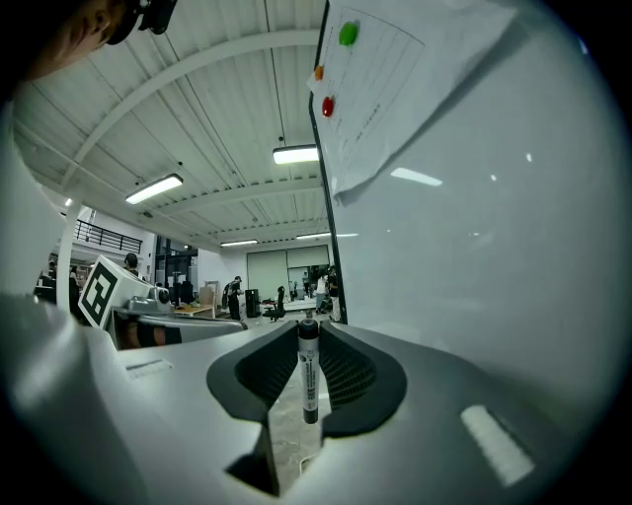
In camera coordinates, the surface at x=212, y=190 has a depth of 2.29 meters.
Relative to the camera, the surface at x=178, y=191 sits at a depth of 2.04 meters.
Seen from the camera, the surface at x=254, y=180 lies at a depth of 2.26 meters.
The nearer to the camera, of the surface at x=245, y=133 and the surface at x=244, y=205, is the surface at x=245, y=133.
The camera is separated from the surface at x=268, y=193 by 2.39 meters.
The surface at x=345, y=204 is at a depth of 0.17 meters.
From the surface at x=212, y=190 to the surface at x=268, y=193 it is 1.05 meters.
